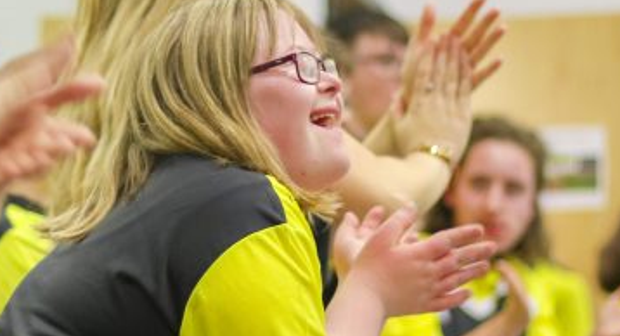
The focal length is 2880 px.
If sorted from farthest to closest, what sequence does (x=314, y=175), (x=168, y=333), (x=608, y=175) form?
(x=608, y=175) > (x=314, y=175) > (x=168, y=333)

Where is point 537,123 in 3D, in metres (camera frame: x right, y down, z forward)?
(0.66, -0.13, 8.37)

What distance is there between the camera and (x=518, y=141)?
19.2ft

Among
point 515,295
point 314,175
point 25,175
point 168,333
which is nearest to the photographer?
point 25,175

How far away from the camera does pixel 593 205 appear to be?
26.8 feet

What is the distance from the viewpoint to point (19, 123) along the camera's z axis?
6.42 feet

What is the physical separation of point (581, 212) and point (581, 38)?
54 cm

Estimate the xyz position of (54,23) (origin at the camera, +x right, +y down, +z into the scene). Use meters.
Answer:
(-0.43, -0.24, 4.81)

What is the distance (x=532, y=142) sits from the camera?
19.4ft

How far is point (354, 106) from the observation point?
6.11 metres

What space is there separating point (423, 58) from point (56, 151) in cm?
189

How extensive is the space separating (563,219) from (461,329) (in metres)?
2.84

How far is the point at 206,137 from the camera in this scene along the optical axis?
273 cm

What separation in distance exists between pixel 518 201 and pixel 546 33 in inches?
106

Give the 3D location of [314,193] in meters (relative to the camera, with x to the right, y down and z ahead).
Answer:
(0.00, 0.03, 2.96)

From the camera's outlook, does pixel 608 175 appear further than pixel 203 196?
Yes

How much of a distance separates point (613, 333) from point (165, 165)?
2.87 metres

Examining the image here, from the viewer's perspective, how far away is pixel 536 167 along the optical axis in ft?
19.3

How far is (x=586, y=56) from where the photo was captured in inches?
329

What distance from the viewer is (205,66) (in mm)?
2840

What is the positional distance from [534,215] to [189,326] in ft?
11.5

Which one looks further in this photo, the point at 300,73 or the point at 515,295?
the point at 515,295
